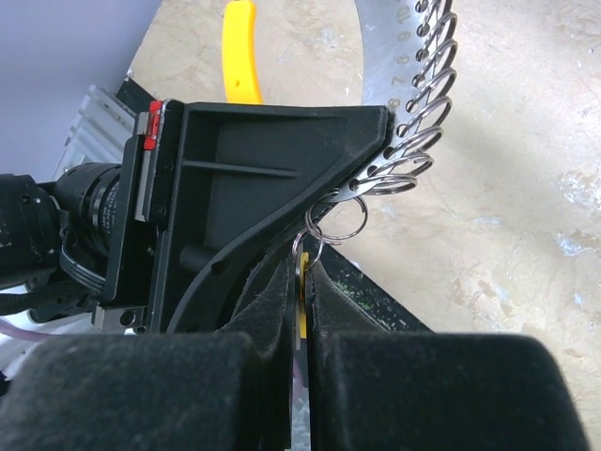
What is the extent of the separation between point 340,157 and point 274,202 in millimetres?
31

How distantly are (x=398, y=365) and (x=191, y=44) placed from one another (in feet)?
1.718

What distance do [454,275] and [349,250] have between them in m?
0.109

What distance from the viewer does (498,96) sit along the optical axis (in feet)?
1.123

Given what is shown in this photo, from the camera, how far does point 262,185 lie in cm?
14.1

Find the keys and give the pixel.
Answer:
(300, 318)

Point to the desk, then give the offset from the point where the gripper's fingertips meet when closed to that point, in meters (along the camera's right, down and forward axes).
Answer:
(507, 235), offset (0.190, -0.011, 0.195)

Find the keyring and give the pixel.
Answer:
[419,122]

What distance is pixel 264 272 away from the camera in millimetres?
163

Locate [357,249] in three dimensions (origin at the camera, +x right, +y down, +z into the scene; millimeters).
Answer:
(54, 20, 398)

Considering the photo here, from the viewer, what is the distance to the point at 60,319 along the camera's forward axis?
0.848 ft

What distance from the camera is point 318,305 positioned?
96 millimetres

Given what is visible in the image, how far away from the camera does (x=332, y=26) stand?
1.306 feet

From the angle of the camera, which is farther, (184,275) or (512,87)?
(512,87)

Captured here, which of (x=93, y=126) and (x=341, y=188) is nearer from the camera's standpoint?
(x=341, y=188)

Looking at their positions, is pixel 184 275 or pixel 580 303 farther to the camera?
pixel 580 303

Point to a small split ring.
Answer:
[313,246]

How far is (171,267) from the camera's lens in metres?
0.147

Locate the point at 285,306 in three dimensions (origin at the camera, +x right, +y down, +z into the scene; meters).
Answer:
(-0.005, 0.020, 0.096)

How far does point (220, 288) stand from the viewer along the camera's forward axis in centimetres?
15.0

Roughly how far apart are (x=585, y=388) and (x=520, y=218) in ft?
0.532
